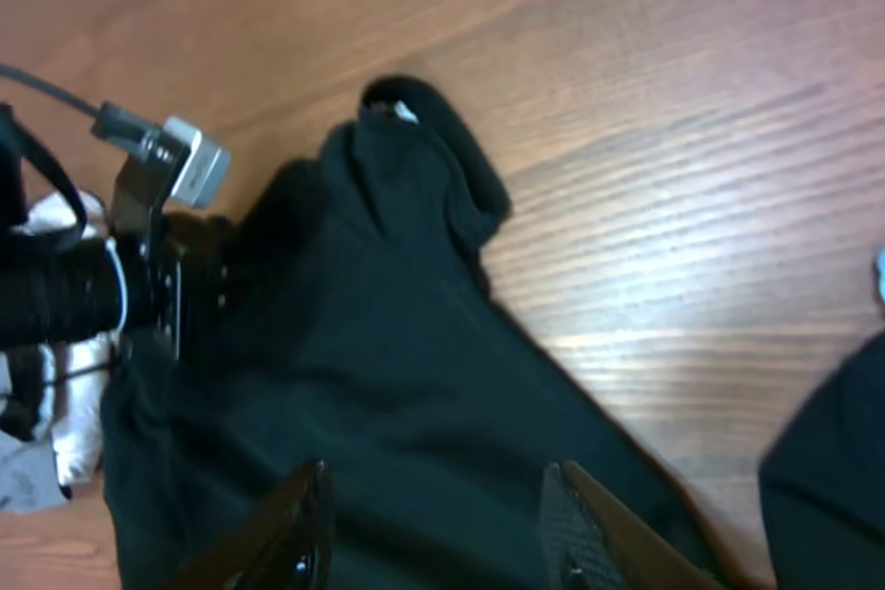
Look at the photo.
How far forward must the end effector still travel before its fingertips draw level with the dark fabric located at x=851, y=467?

13.2 cm

What side-to-side motion aligns the claw with the dark fabric located at x=851, y=467?

20.6 cm right

